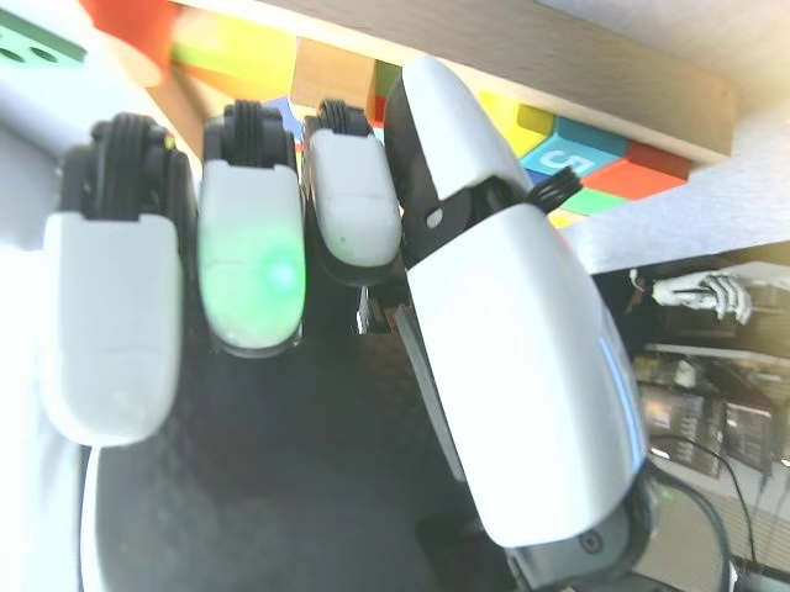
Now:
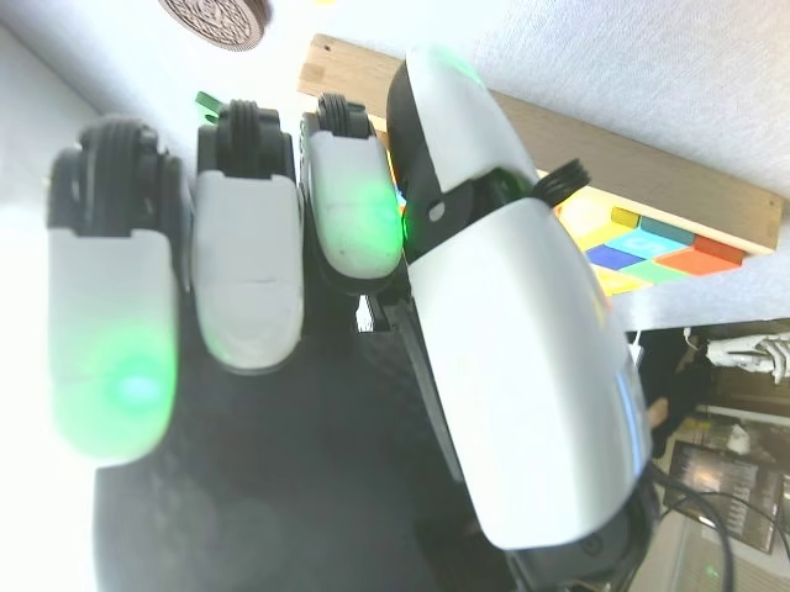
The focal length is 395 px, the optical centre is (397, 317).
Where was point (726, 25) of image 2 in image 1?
out of view
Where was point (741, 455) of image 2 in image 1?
[688, 388]
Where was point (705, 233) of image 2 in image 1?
[642, 137]
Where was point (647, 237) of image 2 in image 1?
[568, 148]
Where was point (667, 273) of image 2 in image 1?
[599, 199]
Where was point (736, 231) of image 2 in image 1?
[681, 131]
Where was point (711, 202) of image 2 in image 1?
[648, 93]
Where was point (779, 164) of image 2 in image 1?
[734, 31]
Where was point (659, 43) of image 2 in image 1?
out of view
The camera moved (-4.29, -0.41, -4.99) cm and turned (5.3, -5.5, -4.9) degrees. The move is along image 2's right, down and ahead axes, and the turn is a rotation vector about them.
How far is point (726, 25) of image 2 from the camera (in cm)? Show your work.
Same point in image 1: out of view, so can't triangulate
Depth ≈ 11.6 cm
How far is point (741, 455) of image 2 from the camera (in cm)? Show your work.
Same point in image 1: (688, 388)
Lens distortion: too large to triangulate
Depth ≈ 158.7 cm
